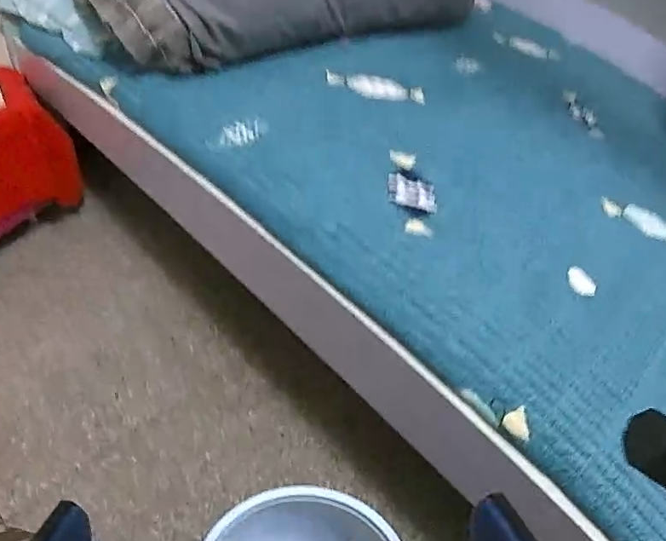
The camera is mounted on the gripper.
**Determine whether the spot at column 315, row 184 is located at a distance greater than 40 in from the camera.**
No.

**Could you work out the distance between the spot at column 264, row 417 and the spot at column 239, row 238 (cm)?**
36.4

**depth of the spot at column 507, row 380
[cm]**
49.9

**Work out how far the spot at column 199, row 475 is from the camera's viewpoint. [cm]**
80.6

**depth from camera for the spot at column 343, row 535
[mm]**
612

